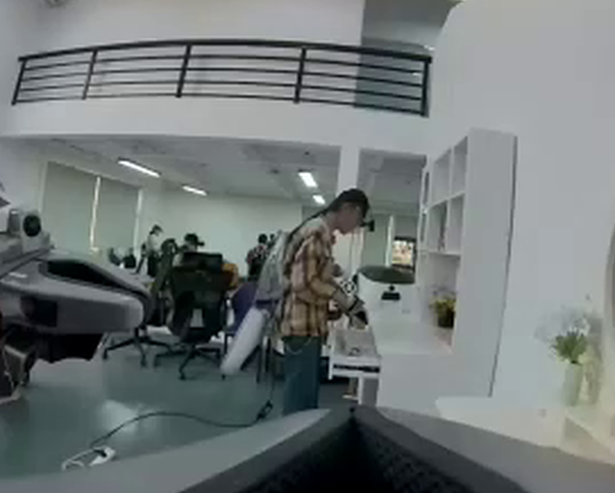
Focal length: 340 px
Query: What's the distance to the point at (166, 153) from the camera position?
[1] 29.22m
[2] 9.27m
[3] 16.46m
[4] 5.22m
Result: [4]
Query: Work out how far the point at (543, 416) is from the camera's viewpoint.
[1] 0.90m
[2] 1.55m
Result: [1]
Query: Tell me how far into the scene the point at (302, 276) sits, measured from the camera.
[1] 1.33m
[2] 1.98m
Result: [2]
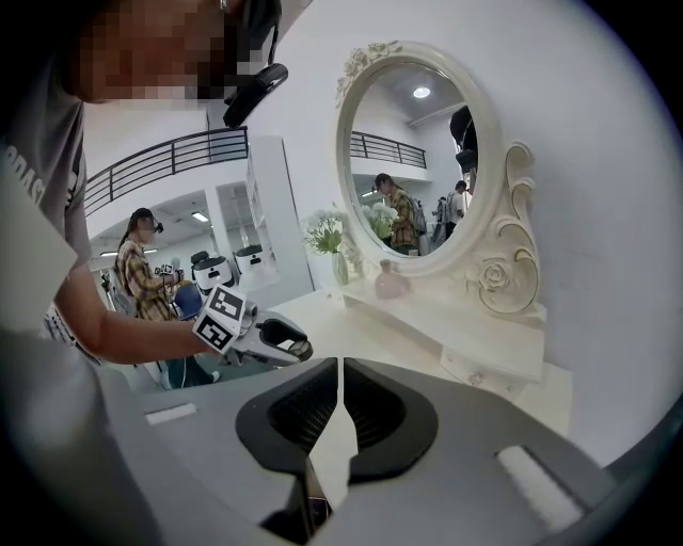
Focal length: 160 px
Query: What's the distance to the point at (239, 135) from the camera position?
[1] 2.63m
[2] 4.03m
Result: [1]
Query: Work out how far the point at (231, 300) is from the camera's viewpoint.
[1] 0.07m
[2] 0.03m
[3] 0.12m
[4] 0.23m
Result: [4]
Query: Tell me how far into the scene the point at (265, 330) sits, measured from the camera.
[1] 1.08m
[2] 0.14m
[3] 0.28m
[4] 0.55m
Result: [3]
